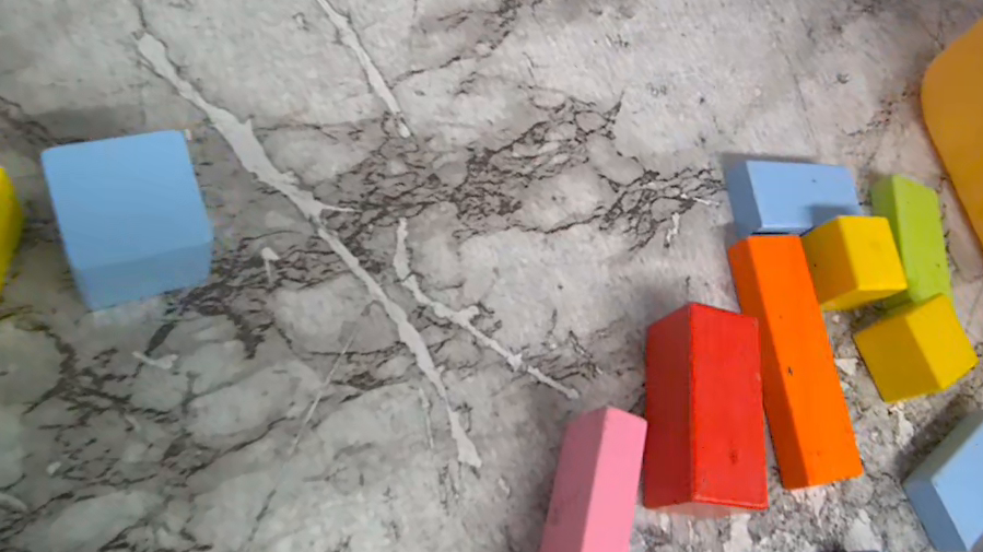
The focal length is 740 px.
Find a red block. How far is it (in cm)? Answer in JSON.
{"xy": [702, 469], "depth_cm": 21.7}
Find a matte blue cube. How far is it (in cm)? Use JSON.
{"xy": [126, 196], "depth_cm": 17.0}
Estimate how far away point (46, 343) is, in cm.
17.7
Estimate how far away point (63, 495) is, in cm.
16.8
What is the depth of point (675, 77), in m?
0.311
